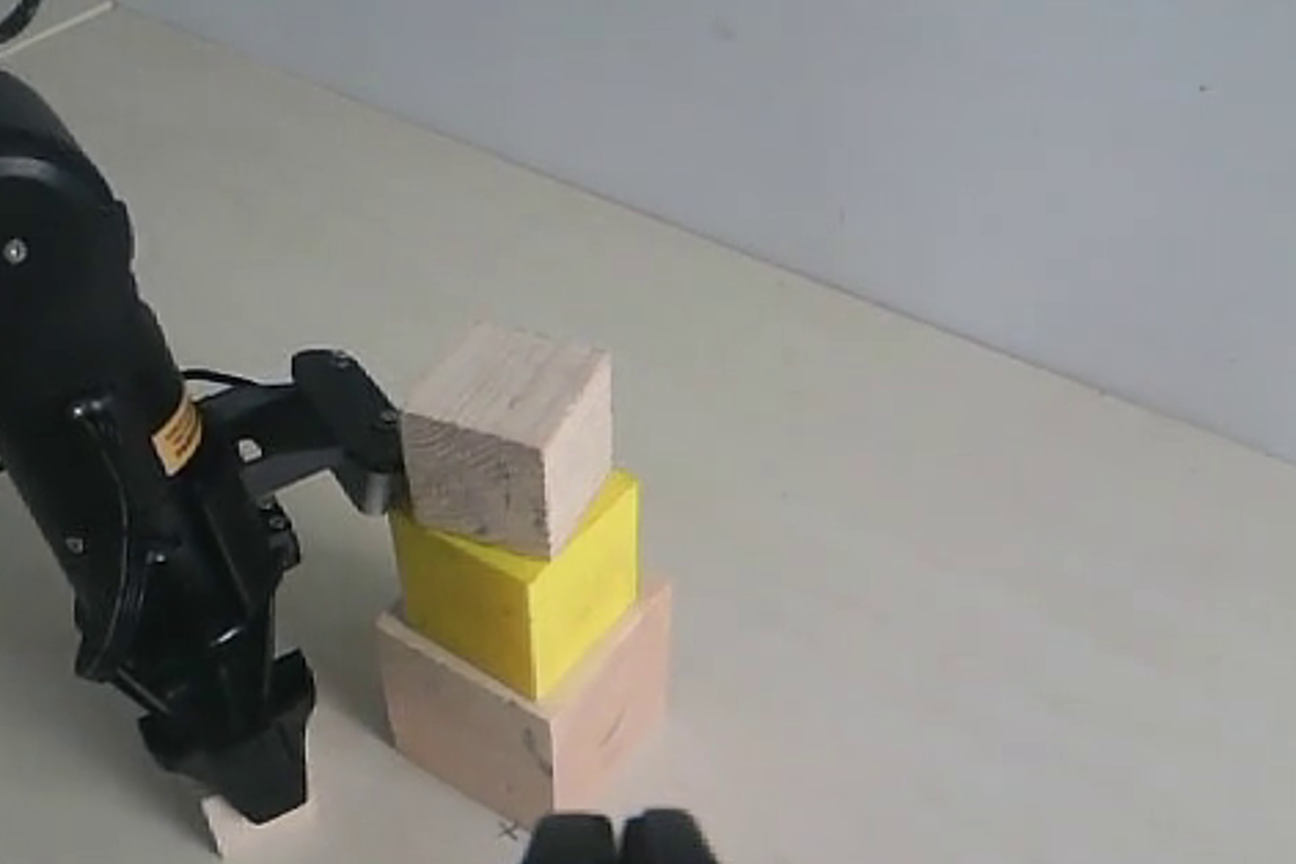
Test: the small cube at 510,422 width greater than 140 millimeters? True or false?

false

